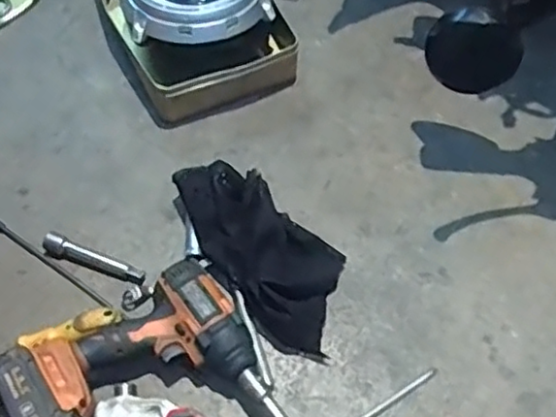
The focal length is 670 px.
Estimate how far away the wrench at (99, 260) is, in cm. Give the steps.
Edge pixels: (42, 241), (145, 280)
Real span parallel to the image plane ≈ 12.6 cm
Span in the image = √((145 − 42)² + (280 − 241)²) = 110 px
Depth = focal length × real span / span in the image = 670 × 12.6 / 110 = 76.7 cm
